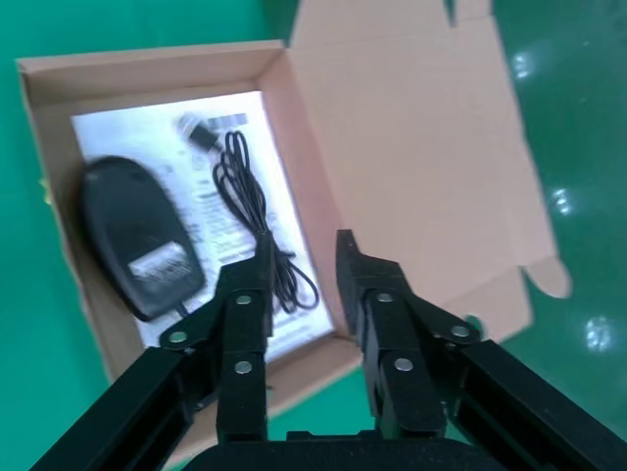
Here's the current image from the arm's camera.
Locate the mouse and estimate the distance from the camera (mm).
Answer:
(136, 236), 262 mm
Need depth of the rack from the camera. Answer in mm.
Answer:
There isn't a rack in this view.
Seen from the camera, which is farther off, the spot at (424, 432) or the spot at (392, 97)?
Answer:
Farther: the spot at (392, 97)
